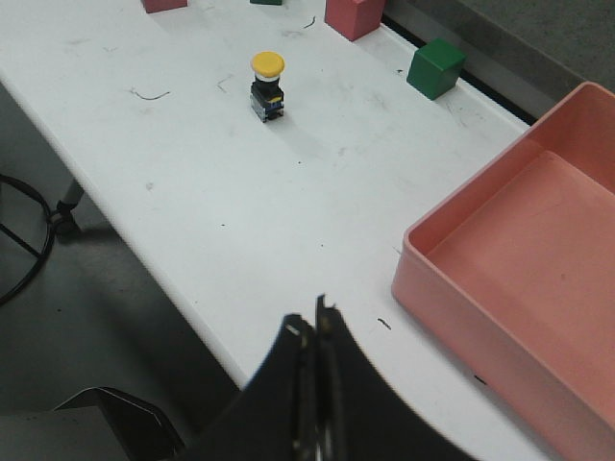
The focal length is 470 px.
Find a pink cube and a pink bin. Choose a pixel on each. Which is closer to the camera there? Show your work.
Pink cube: at (353, 18), depth: about 65.2 cm
Pink bin: at (506, 268), depth: about 48.5 cm
Depths: 48.5 < 65.2
Closer: pink bin
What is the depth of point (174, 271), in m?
0.461
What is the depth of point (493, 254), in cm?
49.3
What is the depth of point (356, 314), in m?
0.452
